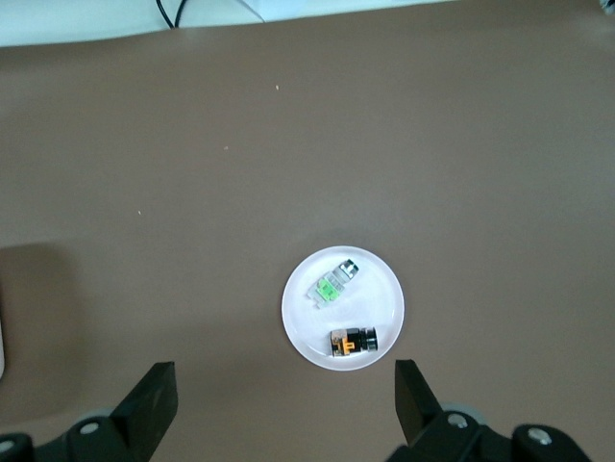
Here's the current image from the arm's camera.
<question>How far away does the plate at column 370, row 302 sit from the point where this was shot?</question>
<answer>57.3 cm</answer>
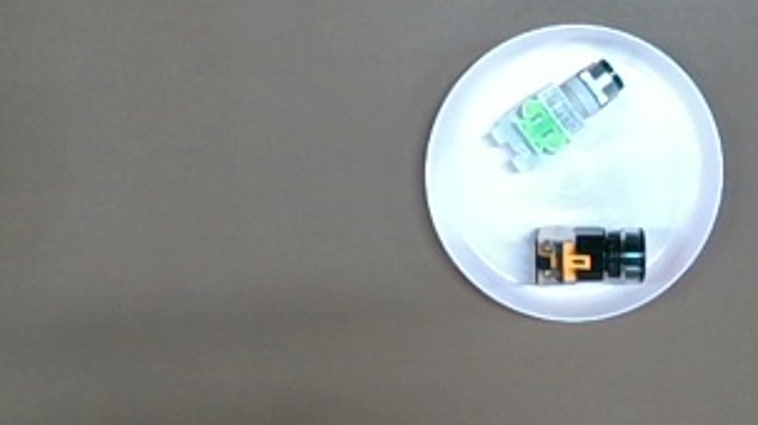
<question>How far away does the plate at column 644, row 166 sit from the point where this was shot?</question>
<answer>61.4 cm</answer>
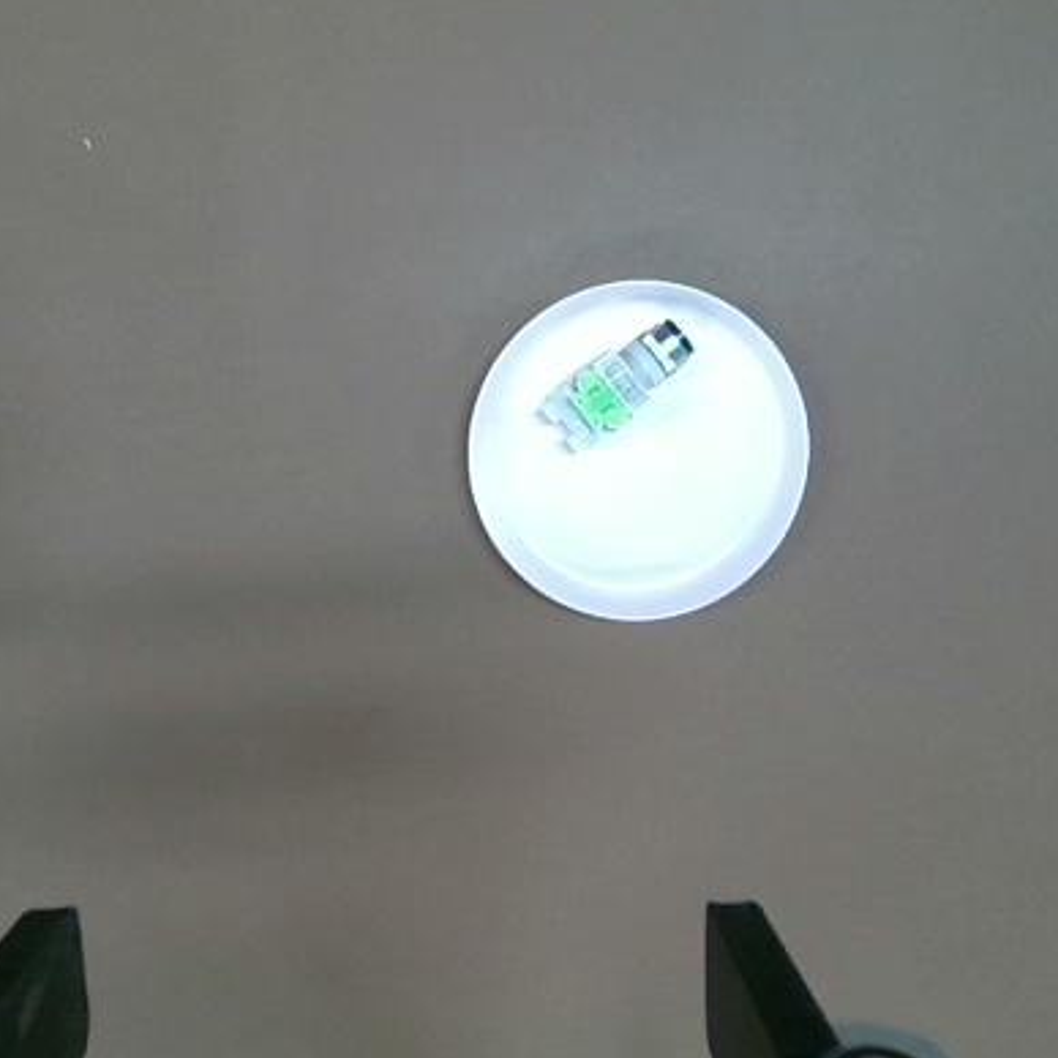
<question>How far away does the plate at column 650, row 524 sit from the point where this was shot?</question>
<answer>59.1 cm</answer>
